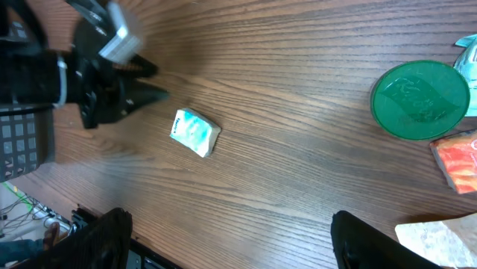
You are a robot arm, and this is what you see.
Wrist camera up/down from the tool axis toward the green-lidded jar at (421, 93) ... up
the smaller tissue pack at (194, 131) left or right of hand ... left
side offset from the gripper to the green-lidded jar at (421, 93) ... 149 millimetres to the right
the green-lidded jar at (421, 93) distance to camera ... 193 millimetres
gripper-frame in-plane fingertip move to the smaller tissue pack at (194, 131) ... 66 millimetres to the left, 82 millimetres down
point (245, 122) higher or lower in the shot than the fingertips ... higher
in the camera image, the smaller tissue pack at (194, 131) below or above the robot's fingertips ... above
